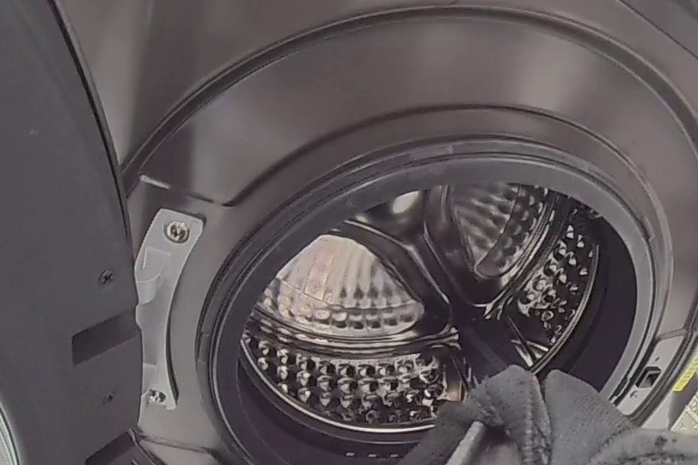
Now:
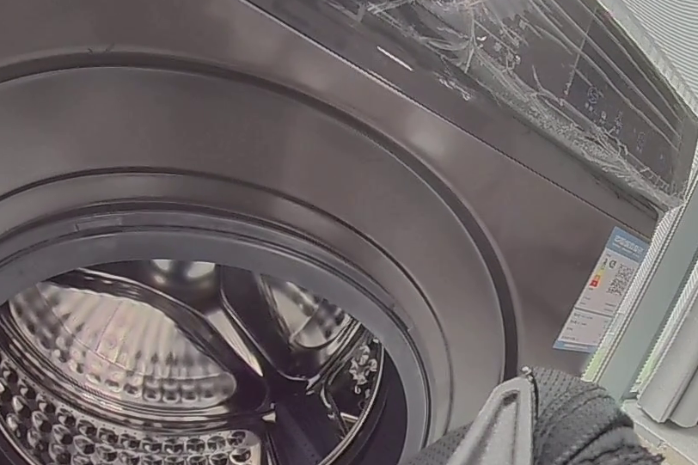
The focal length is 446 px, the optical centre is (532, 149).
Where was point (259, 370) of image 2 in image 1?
[446, 298]
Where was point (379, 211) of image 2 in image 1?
[640, 137]
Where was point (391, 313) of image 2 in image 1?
[640, 223]
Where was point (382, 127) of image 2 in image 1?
[652, 66]
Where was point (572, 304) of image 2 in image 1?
out of view
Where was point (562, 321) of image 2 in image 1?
out of view
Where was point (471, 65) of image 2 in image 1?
out of view
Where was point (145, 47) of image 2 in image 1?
[479, 1]
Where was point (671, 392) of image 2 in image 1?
out of view
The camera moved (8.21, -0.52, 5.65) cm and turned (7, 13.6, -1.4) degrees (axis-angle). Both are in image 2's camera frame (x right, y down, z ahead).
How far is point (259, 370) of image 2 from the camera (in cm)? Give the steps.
Match in image 1: (446, 298)
Lens distortion: too large to triangulate
Depth by eye ≈ 47.4 cm
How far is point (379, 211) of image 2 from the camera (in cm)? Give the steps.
Match in image 1: (640, 137)
Lens distortion: small
Corrected for the turn = (640, 137) rotated by (-7, -13.6, 1.4) degrees = (532, 193)
Shift in x = 532 − 379 = 153 px
Pixels from centre = 532 − 532 = 0 px
Depth = (focal length × move right − pixels from centre × move ahead) / shift = (446 × 8.21 − 0 × 5.65) / 153 = (3661.66 − 0) / 153 = 3661.66 / 153 = 23.9 cm
